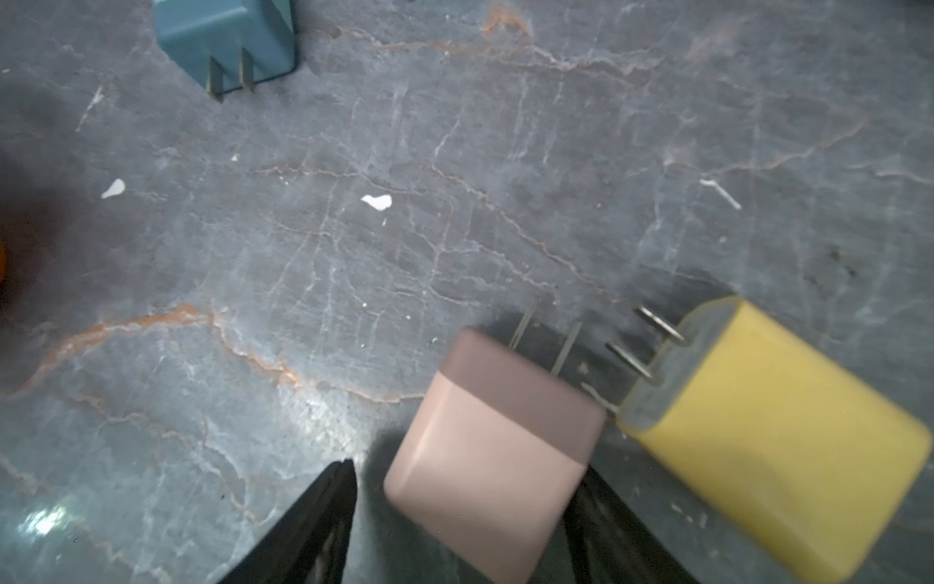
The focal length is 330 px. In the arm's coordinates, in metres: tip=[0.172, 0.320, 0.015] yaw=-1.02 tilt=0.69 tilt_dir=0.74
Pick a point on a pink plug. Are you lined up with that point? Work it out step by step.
Pink plug: at (494, 456)
Going straight down, the gripper lands at: (459, 477)
Error right in the picture ≈ 0.011 m
Error up in the picture ≈ 0.011 m
Picture right, in the arm's axes = (cos(yaw), sin(yaw)) = (cos(-1.02), sin(-1.02)) = (0.523, -0.852)
Picture up, in the arm's axes = (-sin(yaw), cos(yaw)) = (0.852, 0.523)
Move = error right × picture right + error up × picture up = 0.011 × (0.523, -0.852) + 0.011 × (0.852, 0.523) = (0.015, -0.004) m
Goal = tip + move = (0.172, 0.320) + (0.015, -0.004) = (0.187, 0.316) m
Length of the move = √(0.015² + (-0.004)²) = 0.016 m
Lined up (within 0.02 m)? 0.016 < 0.02, so yes
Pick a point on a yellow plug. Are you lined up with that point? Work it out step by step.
Yellow plug: at (773, 456)
Going straight down, the gripper lands at: (459, 477)
Error right in the picture ≈ 0.070 m
Error up in the picture ≈ 0.013 m
Picture right, in the arm's axes = (cos(yaw), sin(yaw)) = (cos(-1.02), sin(-1.02)) = (0.523, -0.852)
Picture up, in the arm's axes = (-sin(yaw), cos(yaw)) = (0.852, 0.523)
Move = error right × picture right + error up × picture up = 0.070 × (0.523, -0.852) + 0.013 × (0.852, 0.523) = (0.048, -0.053) m
Goal = tip + move = (0.172, 0.320) + (0.048, -0.053) = (0.220, 0.267) m
Length of the move = √(0.048² + (-0.053)²) = 0.072 m
Lined up (within 0.02 m)? 0.072 ≥ 0.02, so no
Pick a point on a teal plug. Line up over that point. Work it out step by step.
Teal plug: at (227, 41)
Going straight down, the gripper lands at: (459, 477)
Error right in the picture ≈ -0.084 m
Error up in the picture ≈ 0.137 m
Picture right, in the arm's axes = (cos(yaw), sin(yaw)) = (cos(-1.02), sin(-1.02)) = (0.523, -0.852)
Picture up, in the arm's axes = (-sin(yaw), cos(yaw)) = (0.852, 0.523)
Move = error right × picture right + error up × picture up = -0.084 × (0.523, -0.852) + 0.137 × (0.852, 0.523) = (0.073, 0.143) m
Goal = tip + move = (0.172, 0.320) + (0.073, 0.143) = (0.245, 0.463) m
Length of the move = √(0.073² + 0.143²) = 0.161 m
Lined up already (within 0.02 m)? 0.161 ≥ 0.02, so no
